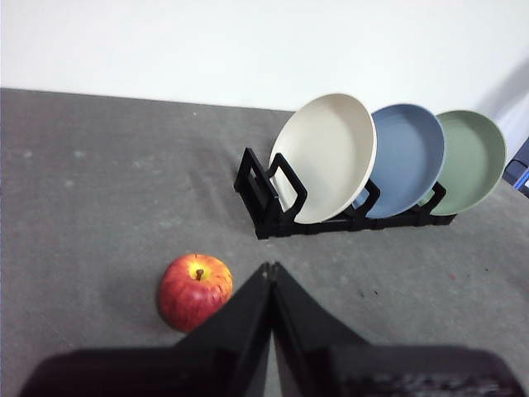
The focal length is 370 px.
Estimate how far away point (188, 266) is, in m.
0.375
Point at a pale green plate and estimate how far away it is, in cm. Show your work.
Location: (476, 150)
Endpoints: (467, 208), (473, 112)
Apparent size = sqrt((473 - 467)**2 + (208 - 112)**2) = 96 px
Actual size ~ 17.8 cm
Distance from the camera = focal length * actual size / apparent size = 370 * 17.8 / 96 = 68.6 cm
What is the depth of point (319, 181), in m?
0.567
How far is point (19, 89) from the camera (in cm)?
63.9
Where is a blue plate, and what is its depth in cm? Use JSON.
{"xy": [410, 136], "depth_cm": 61.6}
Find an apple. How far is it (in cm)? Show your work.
Location: (197, 283)
Endpoints: (164, 317), (220, 260)
Apparent size = sqrt((220 - 164)**2 + (317 - 260)**2) = 80 px
Actual size ~ 7.6 cm
Distance from the camera = focal length * actual size / apparent size = 370 * 7.6 / 80 = 35.1 cm
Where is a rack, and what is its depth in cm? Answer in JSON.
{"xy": [254, 186], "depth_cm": 55.4}
